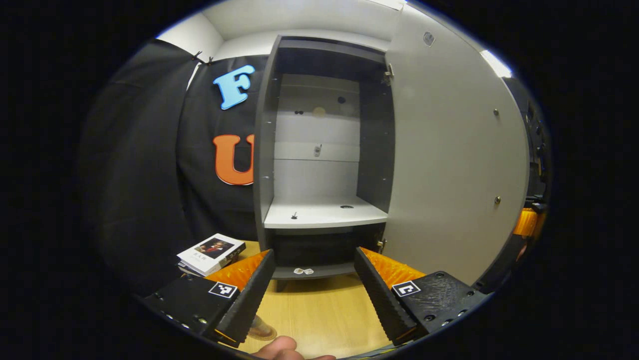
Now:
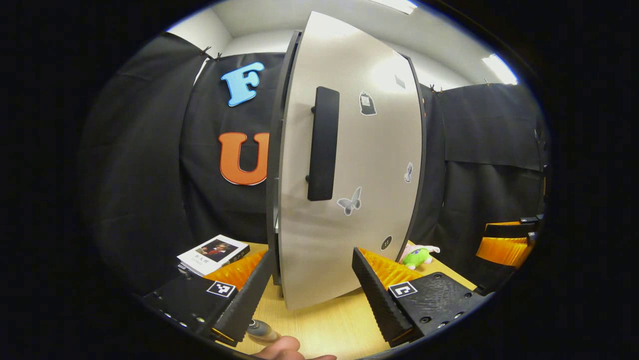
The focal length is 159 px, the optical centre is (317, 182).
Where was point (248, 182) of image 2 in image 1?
[243, 182]
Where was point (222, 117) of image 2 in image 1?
[216, 120]
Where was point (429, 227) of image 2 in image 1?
hidden
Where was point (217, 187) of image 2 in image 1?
[214, 188]
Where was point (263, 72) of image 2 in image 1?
[254, 75]
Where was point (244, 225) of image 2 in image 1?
[238, 223]
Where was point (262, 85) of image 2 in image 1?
[253, 87]
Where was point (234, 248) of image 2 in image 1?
[231, 245]
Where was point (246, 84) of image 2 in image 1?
[238, 87]
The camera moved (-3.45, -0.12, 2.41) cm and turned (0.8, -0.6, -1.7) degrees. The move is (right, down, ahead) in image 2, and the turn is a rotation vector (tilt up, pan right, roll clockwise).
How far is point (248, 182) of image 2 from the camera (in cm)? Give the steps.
Same point in image 1: (243, 182)
Lens distortion: too large to triangulate
Depth by eye ≈ 72.0 cm
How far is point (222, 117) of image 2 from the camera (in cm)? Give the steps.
Same point in image 1: (216, 120)
Lens distortion: too large to triangulate
Depth by eye ≈ 66.6 cm
